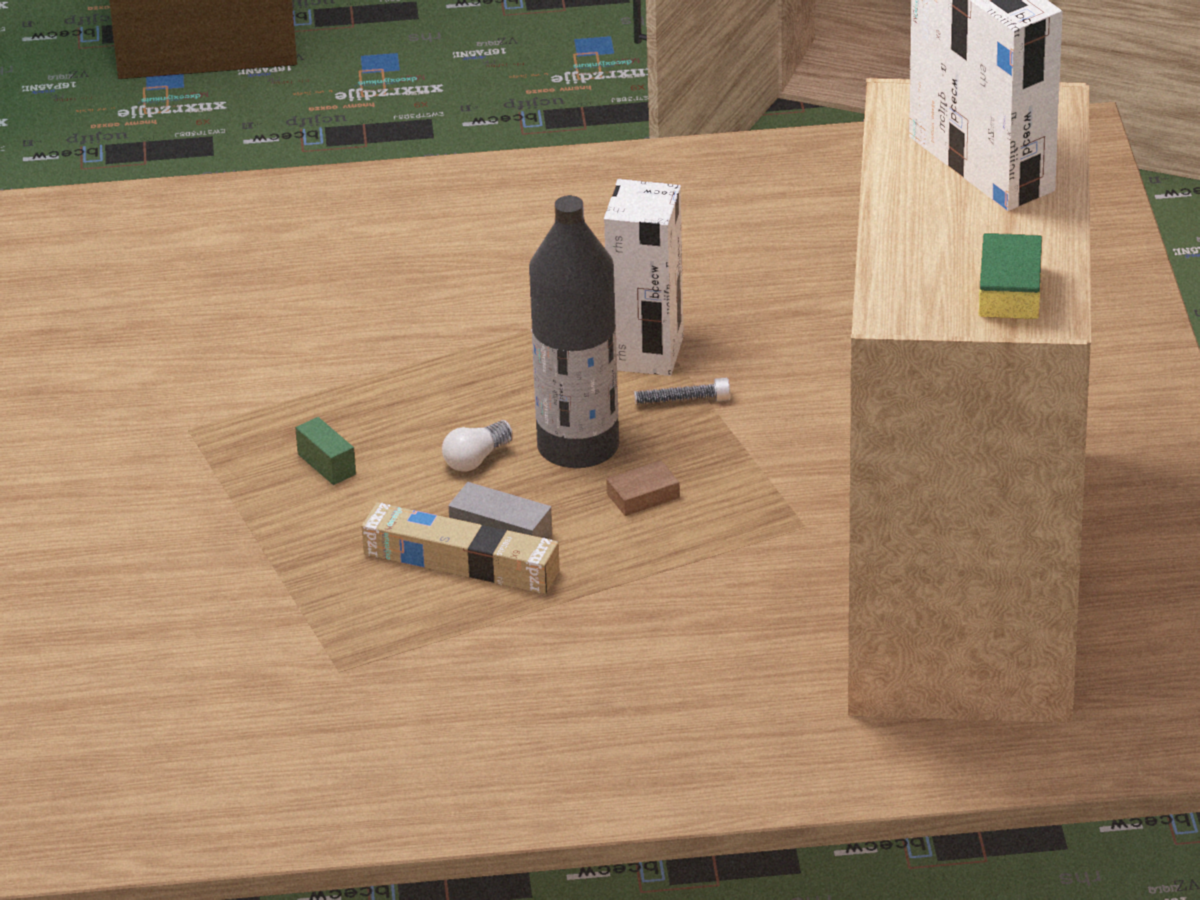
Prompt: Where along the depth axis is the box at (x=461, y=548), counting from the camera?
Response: 15.4 ft.

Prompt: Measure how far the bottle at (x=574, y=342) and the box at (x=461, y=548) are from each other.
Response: Roughly 0.8 ft in a straight line.

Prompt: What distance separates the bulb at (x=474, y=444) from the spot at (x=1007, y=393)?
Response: 2.5 ft

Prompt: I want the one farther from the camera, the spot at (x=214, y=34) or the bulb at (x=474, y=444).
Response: The more distant is the spot at (x=214, y=34).

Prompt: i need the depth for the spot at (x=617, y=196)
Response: Close to 16.1 ft.

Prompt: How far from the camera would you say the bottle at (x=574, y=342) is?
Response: Maybe 15.6 ft.

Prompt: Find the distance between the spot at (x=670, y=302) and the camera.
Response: Depth: 16.2 ft.

